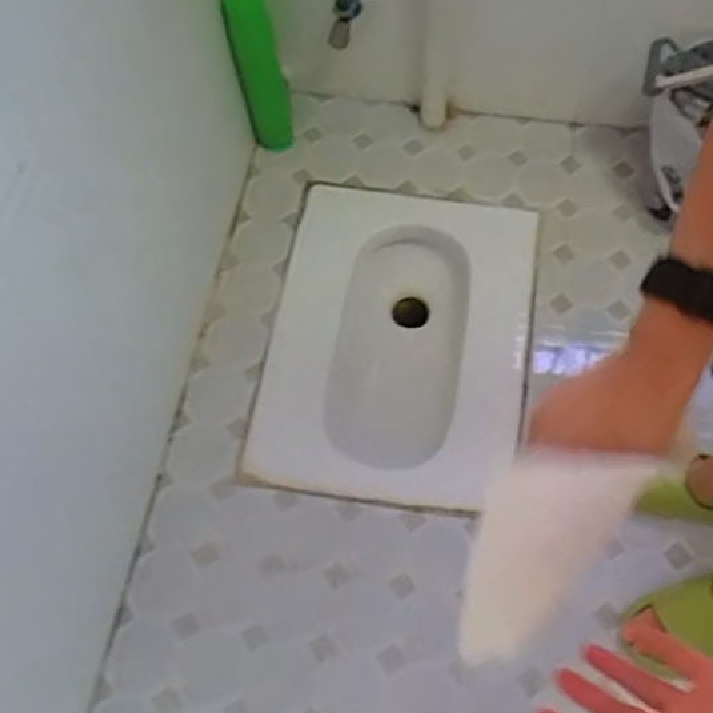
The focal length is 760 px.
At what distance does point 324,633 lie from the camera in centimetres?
108.6

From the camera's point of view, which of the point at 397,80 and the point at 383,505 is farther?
the point at 397,80

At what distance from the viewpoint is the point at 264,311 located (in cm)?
129.9

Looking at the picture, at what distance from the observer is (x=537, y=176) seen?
133.6cm

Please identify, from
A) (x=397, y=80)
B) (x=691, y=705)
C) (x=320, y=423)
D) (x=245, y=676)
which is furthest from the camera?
(x=397, y=80)

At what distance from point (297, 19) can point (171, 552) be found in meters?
0.864

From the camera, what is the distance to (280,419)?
119.6 cm

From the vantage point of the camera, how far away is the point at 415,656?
1069mm

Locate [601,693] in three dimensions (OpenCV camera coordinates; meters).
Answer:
(0.151, 0.207, 0.463)

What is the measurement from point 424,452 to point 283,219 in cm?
47.9

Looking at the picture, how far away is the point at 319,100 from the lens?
4.612 ft

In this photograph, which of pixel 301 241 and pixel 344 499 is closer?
pixel 344 499

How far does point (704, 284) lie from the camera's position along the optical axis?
0.394 m

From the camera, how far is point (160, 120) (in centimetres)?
122.7

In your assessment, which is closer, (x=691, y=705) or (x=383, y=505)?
(x=691, y=705)

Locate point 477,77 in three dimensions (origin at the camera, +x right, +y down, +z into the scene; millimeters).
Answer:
(219, -503, 1329)

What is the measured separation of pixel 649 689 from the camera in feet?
1.480

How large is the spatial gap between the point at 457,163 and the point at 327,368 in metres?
0.457

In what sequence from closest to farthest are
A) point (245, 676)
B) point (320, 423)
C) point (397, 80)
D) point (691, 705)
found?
point (691, 705)
point (245, 676)
point (320, 423)
point (397, 80)

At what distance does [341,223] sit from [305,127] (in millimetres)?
219

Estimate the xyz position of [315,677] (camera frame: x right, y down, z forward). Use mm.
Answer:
(-55, 440, 1068)

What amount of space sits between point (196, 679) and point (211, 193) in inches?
30.27

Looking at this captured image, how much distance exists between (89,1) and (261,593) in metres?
0.929
